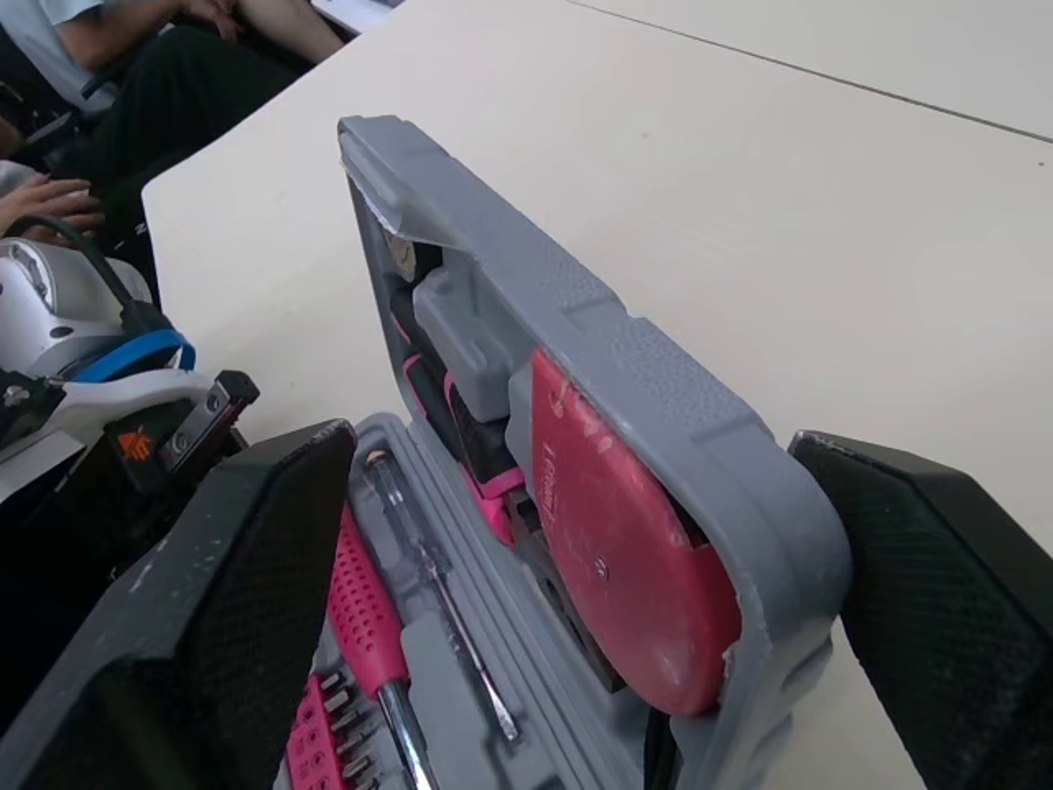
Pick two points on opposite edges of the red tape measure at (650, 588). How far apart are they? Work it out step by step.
Physical span ~ 4.9 cm
Edge pixels: (531, 404), (718, 693)
Span in the image = sqrt((718 - 531)**2 + (693 - 404)**2) = 344 px
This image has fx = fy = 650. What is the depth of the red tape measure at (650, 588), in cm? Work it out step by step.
Depth = focal length * physical span / span in the image = 650 * 4.9 / 344 = 9.3 cm
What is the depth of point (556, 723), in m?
0.184
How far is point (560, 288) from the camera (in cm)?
10.1
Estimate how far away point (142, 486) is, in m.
0.226
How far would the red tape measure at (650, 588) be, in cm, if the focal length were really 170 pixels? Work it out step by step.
Depth = focal length * physical span / span in the image = 170 * 4.9 / 344 = 2.4 cm
